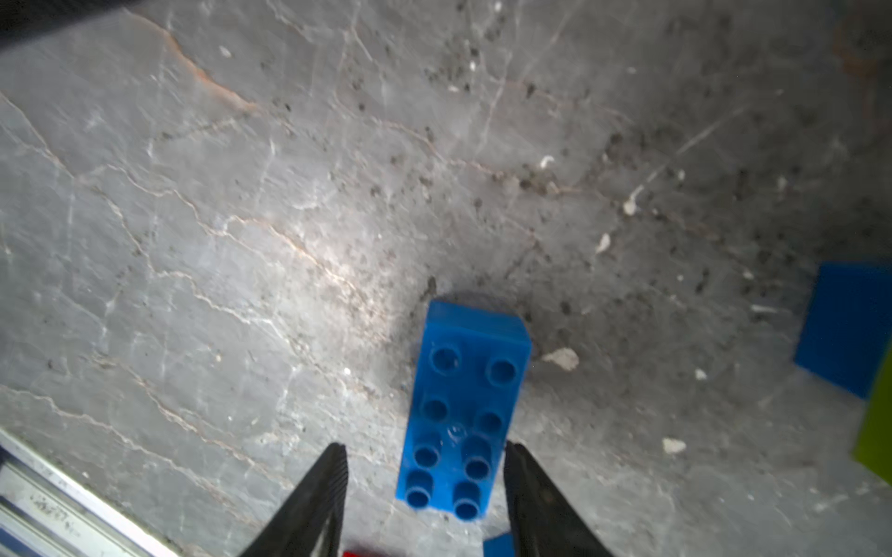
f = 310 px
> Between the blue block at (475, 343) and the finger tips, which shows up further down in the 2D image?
the finger tips
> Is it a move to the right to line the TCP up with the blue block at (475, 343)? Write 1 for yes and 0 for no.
1
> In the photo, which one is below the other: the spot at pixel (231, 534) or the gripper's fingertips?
the spot at pixel (231, 534)
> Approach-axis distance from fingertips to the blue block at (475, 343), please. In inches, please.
0.4 inches
